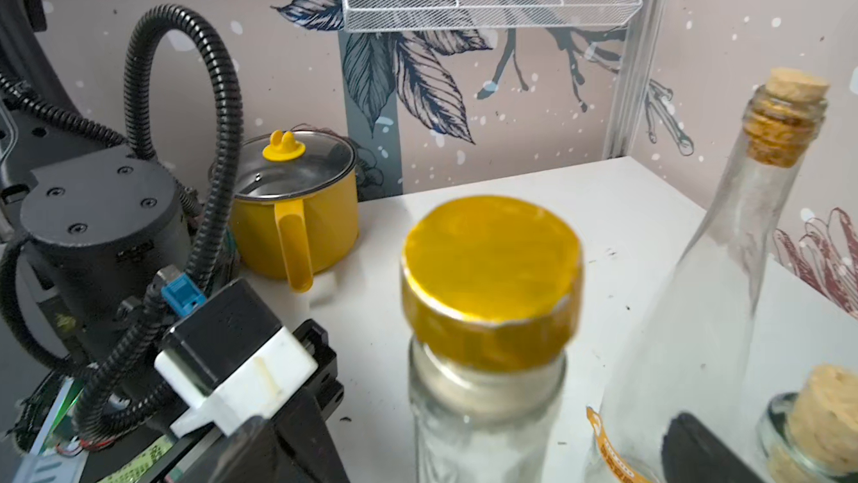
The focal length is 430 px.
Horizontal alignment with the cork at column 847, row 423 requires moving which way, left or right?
right
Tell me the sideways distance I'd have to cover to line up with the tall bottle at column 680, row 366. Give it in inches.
right by 4.6
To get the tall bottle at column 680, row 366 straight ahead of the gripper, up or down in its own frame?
down
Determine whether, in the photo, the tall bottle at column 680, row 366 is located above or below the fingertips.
above
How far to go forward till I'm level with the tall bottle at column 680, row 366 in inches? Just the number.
4.5
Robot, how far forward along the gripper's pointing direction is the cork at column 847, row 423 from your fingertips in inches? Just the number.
0.6
